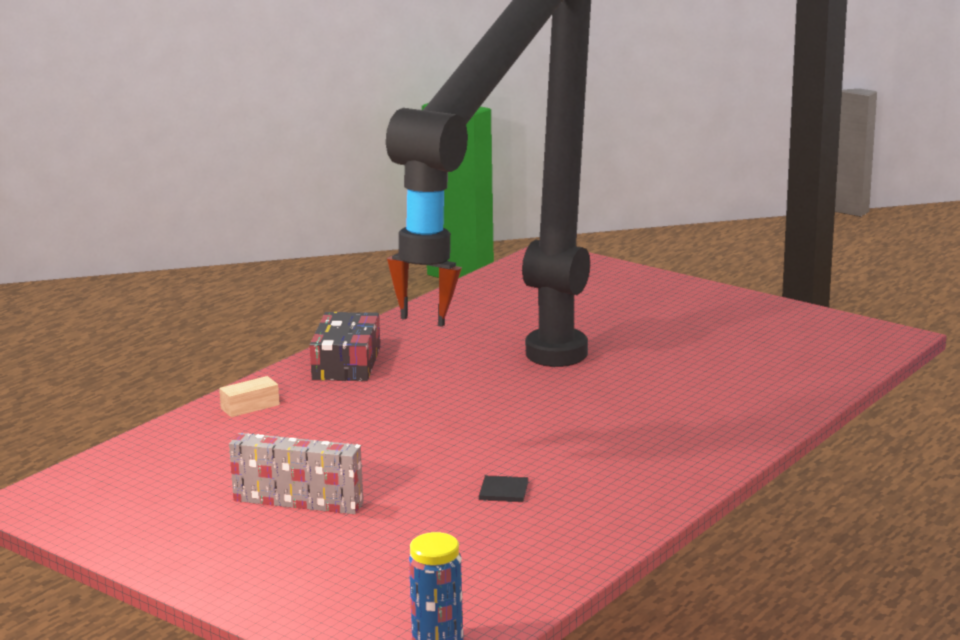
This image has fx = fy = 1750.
* **depth diff the spot at (741, 256) - the box at (296, 473):** 2.79 m
* **measured distance the spot at (741, 256) to the tile at (503, 488):** 2.87 m
* **the jar at (436, 588) distance from the box at (296, 473):** 0.46 m
* **3D distance between the spot at (570, 347) and the spot at (270, 397):** 0.52 m
* **the spot at (270, 397) z-depth:** 2.86 m
